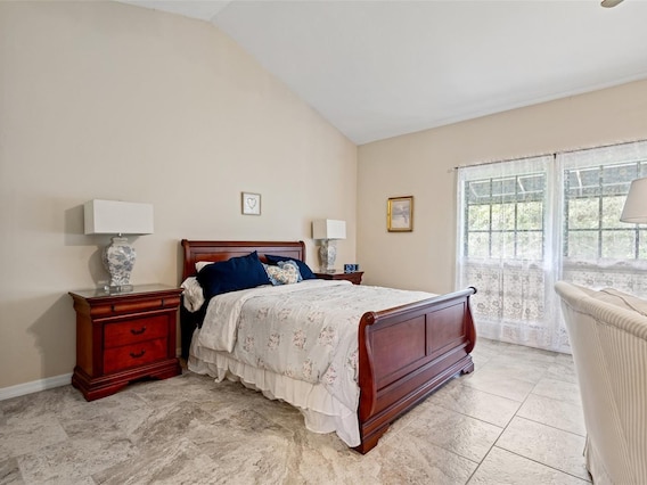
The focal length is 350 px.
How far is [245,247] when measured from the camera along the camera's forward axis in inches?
157

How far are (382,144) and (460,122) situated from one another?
120 cm

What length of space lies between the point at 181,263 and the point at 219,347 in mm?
1141

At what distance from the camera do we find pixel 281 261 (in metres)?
4.02

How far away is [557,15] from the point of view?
2.75 m

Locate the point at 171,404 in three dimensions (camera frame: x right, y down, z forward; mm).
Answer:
(-1084, 1159, 2492)

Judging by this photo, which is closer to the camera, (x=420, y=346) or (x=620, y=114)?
(x=420, y=346)

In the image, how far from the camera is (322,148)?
5.02 metres

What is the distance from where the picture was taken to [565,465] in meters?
1.81

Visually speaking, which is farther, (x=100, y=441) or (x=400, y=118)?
(x=400, y=118)

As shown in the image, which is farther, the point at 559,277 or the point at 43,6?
the point at 559,277

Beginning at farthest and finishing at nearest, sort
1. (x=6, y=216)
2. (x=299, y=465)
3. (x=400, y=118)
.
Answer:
(x=400, y=118) > (x=6, y=216) > (x=299, y=465)

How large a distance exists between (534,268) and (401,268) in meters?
1.69

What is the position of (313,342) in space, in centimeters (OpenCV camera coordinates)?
(-6, 63, 220)

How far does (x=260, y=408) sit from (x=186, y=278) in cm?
162

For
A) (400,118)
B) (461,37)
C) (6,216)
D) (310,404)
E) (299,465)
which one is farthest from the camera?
(400,118)

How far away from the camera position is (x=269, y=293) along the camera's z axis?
2.98 metres

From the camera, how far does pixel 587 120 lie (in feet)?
11.5

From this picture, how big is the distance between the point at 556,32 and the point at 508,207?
1772mm

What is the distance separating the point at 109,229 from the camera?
8.95 ft

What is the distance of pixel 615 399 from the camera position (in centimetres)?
114

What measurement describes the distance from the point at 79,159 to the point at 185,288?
54.5 inches

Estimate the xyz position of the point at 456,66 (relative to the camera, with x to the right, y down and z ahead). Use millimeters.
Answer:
(1357, -1795, 3521)
